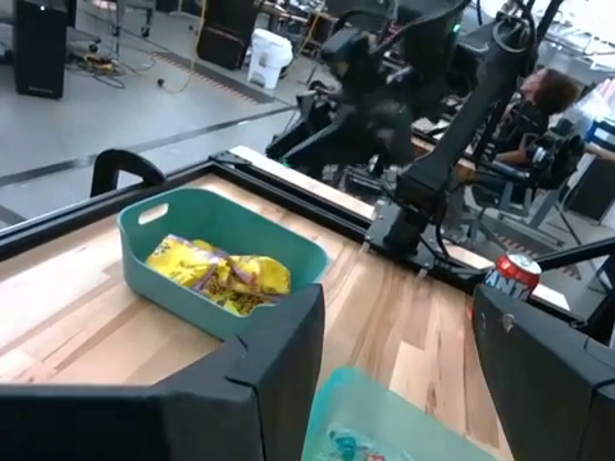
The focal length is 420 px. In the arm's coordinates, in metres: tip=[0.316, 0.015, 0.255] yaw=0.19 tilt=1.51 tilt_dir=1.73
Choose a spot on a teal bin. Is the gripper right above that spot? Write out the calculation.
Teal bin: at (145, 237)
Where the gripper would land: below the picture
Error right in the picture ≈ -0.193 m
Error up in the picture ≈ 0.330 m
Picture right, in the arm's axes = (cos(yaw), sin(yaw)) = (cos(0.19), sin(0.19)) = (0.982, 0.189)
Picture up, in the arm's axes = (-sin(yaw), cos(yaw)) = (-0.189, 0.982)
Move = error right · picture right + error up · picture up = -0.193 · (0.982, 0.189) + 0.330 · (-0.189, 0.982) = (-0.252, 0.288) m
Target = tip + move = (0.316, 0.015) + (-0.252, 0.288) = (0.064, 0.303) m
Length of the move = √((-0.252)² + 0.288²) = 0.383 m
Lined up (within 0.02 m)? 0.383 ≥ 0.02, so no
